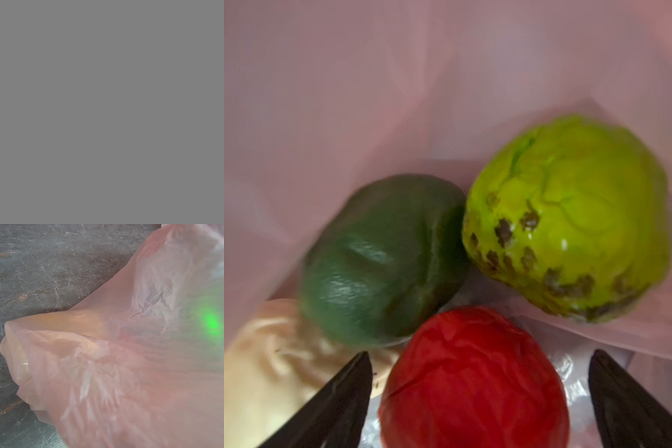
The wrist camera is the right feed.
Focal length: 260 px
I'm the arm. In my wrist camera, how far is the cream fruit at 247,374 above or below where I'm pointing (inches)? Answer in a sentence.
From the hand camera's perspective, the cream fruit at 247,374 is offset from the gripper centerline by 0.4 inches down.
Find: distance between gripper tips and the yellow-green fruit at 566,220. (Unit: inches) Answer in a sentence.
The yellow-green fruit at 566,220 lies roughly 2.4 inches from the fingertips.
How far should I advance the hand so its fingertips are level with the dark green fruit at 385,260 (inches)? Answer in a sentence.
Along the tool axis, the dark green fruit at 385,260 sits beyond the tool tip by 0.7 inches.
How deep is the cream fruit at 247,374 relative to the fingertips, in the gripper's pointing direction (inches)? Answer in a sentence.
Projected onto the approach axis, the distance from the fingertips to the cream fruit at 247,374 comes to 0.2 inches.
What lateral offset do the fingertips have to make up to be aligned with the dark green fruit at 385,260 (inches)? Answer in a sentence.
The lateral shift required before the jaws line up with the dark green fruit at 385,260 is 1.3 inches to the left.
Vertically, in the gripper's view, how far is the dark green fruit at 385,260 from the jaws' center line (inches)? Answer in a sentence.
Looking through the wrist camera, the vertical separation between the gripper's forward line and the dark green fruit at 385,260 is 1.3 inches up.
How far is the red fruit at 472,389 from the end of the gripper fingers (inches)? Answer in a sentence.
The red fruit at 472,389 lies roughly 0.6 inches from the fingertips.
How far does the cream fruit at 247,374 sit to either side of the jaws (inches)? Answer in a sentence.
Centering the tool tip on the cream fruit at 247,374 calls for a sideways translation of 3.6 inches to the left.
